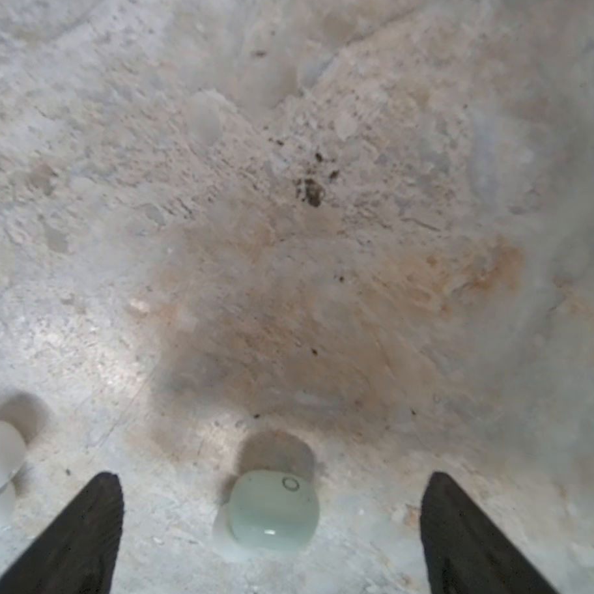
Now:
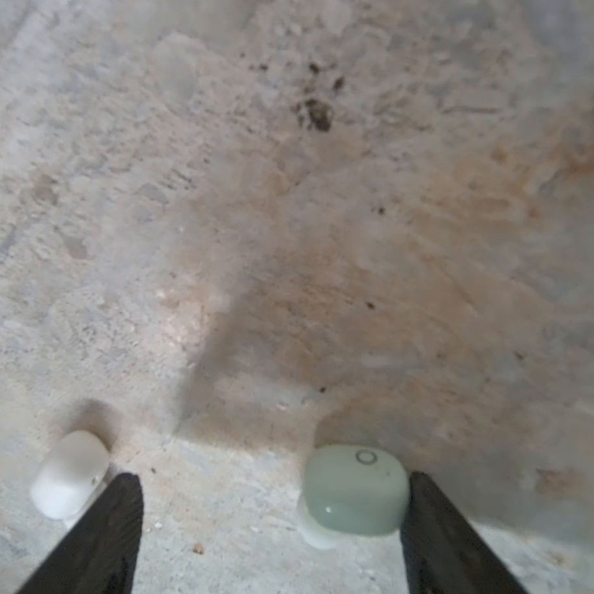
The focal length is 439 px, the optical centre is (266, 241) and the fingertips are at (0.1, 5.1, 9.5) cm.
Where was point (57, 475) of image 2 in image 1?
out of view
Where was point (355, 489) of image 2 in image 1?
[282, 511]
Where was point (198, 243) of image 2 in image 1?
[182, 266]
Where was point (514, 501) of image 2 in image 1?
[385, 529]
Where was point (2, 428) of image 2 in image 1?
out of view
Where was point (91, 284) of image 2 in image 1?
[61, 278]
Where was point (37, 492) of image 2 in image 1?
out of view
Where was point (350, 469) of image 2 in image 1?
[277, 493]
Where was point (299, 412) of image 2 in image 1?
[231, 434]
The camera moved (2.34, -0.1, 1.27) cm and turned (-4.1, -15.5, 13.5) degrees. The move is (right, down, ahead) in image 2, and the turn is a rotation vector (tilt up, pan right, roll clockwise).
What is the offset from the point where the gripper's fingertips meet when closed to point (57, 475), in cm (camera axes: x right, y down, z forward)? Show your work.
Same point in image 1: out of view, so can't triangulate
Depth ≈ 10.4 cm
Right of the camera ≈ -4.9 cm
Down from the camera ≈ 5.1 cm
Offset = (right, down, depth) − fingertips = (-4.9, 5.1, 10.4) − (0.1, 5.1, 9.5) = (-5.0, 0.0, 0.9) cm
Would closing now pinch that exact spot? no
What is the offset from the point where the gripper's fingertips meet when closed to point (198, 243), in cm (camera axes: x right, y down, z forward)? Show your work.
Same point in image 1: (182, 266)
Lens distortion: small
Corrected for the turn = (182, 266) rotated by (4.1, 15.5, -13.5) degrees = (305, 239)
Parallax in x = 305 − 198 = 107 px
Pixels from centre = 305 − 266 = 39 px
Depth = (focal length × move right − pixels from centre × move ahead) / parallax = (439 × 2.34 − 39 × 1.27) / 107 = (1027.26 − 49.53) / 107 = 977.73 / 107 = 9.1 cm
Right of the camera = (x − centre x) × depth / focal length = (198 − 266) × 9.1 / 439 = -1.4 cm
Down from the camera = (y − centre y) × depth / focal length = (243 − 241) × 9.1 / 439 = 0.0 cm
Offset = (right, down, depth) − fingertips = (-1.4, 0.0, 9.1) − (0.1, 5.1, 9.5) = (-1.5, -5.1, -0.4) cm
Would closing now pinch that exact spot? no
